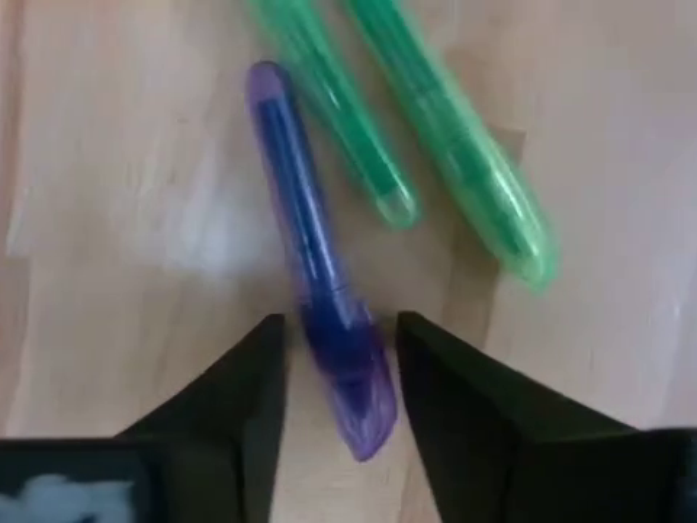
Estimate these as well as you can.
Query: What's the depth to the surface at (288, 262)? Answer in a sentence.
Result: The image puts the surface at (288, 262) at a depth of 10.5 cm.
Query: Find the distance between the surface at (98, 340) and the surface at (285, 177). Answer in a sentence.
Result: A string stretched from the surface at (98, 340) to the surface at (285, 177) would measure 5.8 cm.
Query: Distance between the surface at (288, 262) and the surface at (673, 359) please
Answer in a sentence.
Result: The surface at (288, 262) and the surface at (673, 359) are 9.0 cm apart.
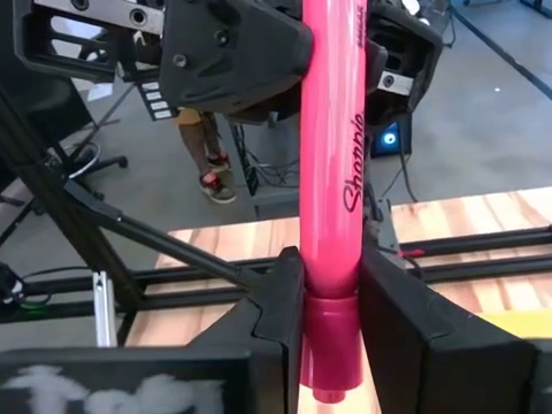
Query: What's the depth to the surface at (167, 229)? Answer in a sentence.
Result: The image puts the surface at (167, 229) at a depth of 208.6 cm.
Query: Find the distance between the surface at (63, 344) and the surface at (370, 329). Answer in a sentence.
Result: A string stretched from the surface at (63, 344) to the surface at (370, 329) would measure 192.1 cm.
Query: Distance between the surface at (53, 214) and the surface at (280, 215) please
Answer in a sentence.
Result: The surface at (53, 214) and the surface at (280, 215) are 142.8 cm apart.
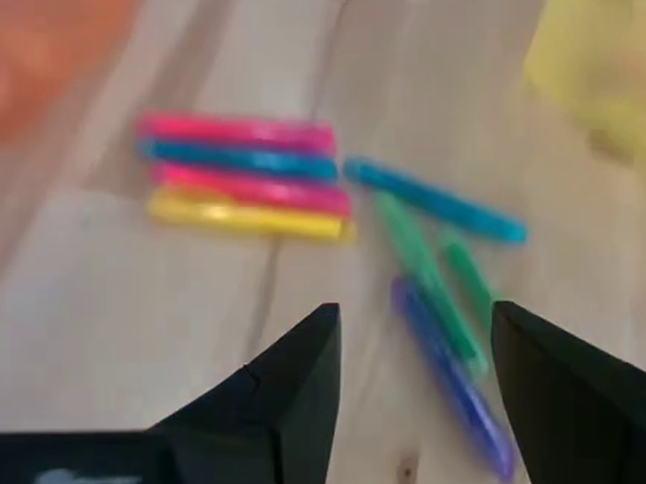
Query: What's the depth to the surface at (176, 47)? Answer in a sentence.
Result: The image puts the surface at (176, 47) at a depth of 25.4 cm.
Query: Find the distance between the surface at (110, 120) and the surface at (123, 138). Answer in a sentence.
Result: A string stretched from the surface at (110, 120) to the surface at (123, 138) would measure 1.2 cm.
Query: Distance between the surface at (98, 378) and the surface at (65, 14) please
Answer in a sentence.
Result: The surface at (98, 378) and the surface at (65, 14) are 15.4 cm apart.
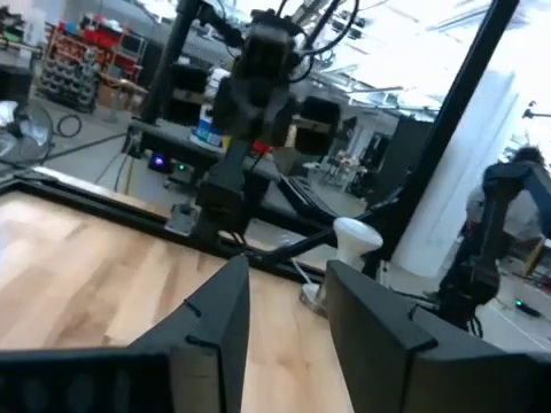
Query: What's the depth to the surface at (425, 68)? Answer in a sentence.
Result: The image puts the surface at (425, 68) at a depth of 445.3 cm.
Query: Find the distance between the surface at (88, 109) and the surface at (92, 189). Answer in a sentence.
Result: A string stretched from the surface at (88, 109) to the surface at (92, 189) would measure 426.7 cm.
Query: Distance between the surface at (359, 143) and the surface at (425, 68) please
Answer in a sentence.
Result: The surface at (359, 143) and the surface at (425, 68) are 127.5 cm apart.
